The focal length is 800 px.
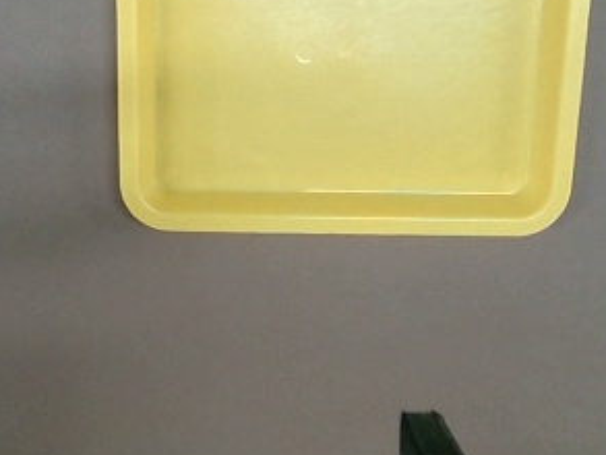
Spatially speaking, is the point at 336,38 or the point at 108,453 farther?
the point at 108,453

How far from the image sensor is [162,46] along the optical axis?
0.580 meters

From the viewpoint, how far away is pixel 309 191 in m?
0.622

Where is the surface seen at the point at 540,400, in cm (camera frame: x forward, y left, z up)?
(69.0, -19.0, -13.8)

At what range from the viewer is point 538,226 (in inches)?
24.46

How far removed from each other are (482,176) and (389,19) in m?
0.141

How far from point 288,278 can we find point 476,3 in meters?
0.253

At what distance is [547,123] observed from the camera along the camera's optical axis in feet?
1.993

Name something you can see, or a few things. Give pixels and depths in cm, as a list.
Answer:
- yellow tray (348,52): 59.1 cm

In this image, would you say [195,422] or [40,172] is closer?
[40,172]

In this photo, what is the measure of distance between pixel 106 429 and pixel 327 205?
26.6 centimetres

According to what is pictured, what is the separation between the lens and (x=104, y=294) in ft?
2.090

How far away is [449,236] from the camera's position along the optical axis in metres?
0.641

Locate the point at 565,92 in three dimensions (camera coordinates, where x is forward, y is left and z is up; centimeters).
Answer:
(59.2, -18.8, 9.9)

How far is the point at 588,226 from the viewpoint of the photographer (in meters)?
0.646

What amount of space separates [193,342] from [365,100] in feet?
0.779

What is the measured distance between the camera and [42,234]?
2.026 feet
